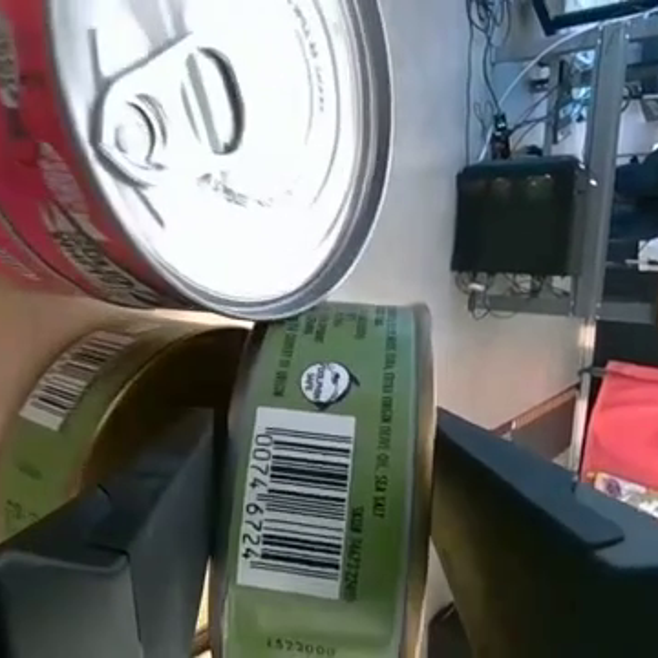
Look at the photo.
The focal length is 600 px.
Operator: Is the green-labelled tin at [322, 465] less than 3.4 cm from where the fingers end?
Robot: Yes.
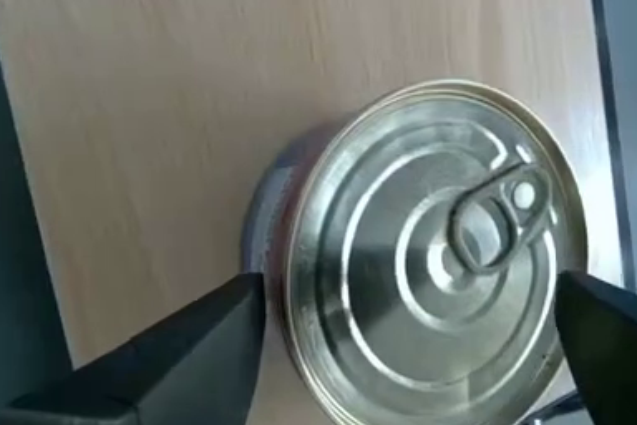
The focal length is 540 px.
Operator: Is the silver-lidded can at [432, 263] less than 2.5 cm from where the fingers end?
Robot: Yes.
